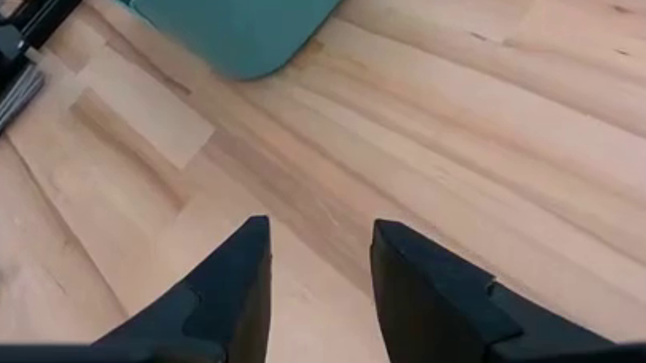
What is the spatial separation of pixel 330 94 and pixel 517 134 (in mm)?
123

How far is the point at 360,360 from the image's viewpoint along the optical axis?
272 mm

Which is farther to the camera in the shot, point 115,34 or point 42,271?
point 115,34

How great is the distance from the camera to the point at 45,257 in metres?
0.40

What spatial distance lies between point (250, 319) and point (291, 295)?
234 mm

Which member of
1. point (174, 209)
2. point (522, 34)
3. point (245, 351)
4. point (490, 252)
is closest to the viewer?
point (245, 351)

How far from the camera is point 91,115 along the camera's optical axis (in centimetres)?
45.1

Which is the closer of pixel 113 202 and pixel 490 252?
pixel 490 252

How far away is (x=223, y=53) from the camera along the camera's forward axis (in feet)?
1.13

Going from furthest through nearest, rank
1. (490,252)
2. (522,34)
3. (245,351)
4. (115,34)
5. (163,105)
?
(115,34)
(163,105)
(522,34)
(490,252)
(245,351)

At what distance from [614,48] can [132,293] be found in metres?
0.33

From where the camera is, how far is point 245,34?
0.33 metres

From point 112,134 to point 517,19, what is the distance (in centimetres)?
32.3

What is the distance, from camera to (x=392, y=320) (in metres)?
0.10

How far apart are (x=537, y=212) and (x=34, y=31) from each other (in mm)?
535

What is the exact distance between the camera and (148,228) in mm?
365

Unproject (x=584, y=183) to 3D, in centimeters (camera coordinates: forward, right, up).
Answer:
(26.6, 12.8, -0.1)

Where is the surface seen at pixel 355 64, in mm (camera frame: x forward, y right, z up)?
(353, 22, 80)

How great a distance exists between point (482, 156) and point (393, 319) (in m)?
0.21

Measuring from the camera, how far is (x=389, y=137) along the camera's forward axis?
12.58 inches

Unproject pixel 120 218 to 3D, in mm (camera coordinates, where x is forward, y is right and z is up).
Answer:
(381, -153, -28)

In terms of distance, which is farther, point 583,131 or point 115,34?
point 115,34

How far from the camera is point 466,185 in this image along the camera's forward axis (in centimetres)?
28.9
